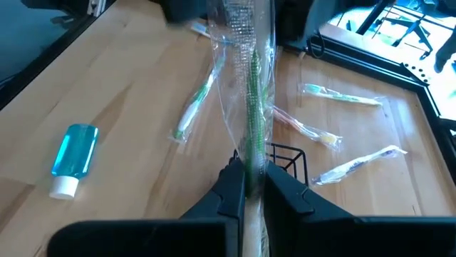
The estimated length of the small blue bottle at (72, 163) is 9.1 cm.
